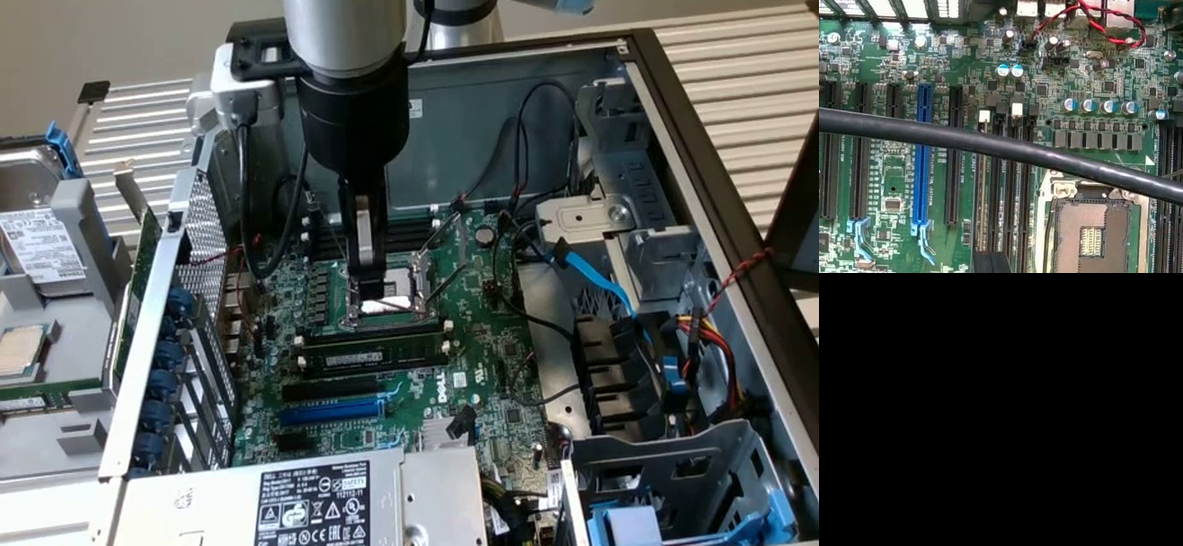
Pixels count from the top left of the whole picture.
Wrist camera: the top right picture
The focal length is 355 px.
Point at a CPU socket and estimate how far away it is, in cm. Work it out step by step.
Position in the image: (1092, 241)
Edges: (1035, 235), (1149, 242)
Span in the image = √((1149 − 1035)² + (242 − 235)²) = 114 px
Actual span ≈ 7.9 cm
Distance = focal length × actual span ÷ span in the image = 355 × 7.9 ÷ 114 = 24.6 cm
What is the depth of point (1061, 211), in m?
0.238
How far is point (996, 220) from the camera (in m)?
0.237
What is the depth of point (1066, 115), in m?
0.241
